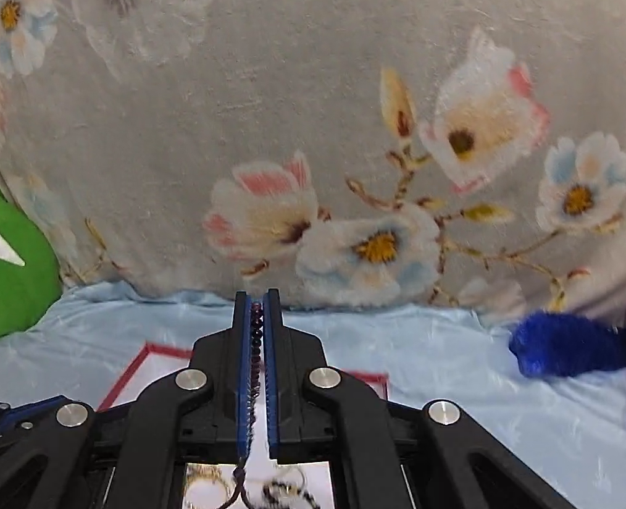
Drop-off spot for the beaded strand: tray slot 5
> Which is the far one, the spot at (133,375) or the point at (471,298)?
Farther: the point at (471,298)
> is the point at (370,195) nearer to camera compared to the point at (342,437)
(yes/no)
no
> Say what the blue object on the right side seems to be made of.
It seems to be made of soft, fluffy plush or faux fur.
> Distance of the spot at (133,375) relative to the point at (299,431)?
Best guess: 46.0 cm.
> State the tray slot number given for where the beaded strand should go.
The beaded strand should go in tray slot 5.
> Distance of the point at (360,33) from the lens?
Roughly 35.8 cm from the viewpoint.
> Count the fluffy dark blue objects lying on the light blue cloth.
There is one fluffy dark blue object.
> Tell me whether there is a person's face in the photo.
No, there is no face in the photo.
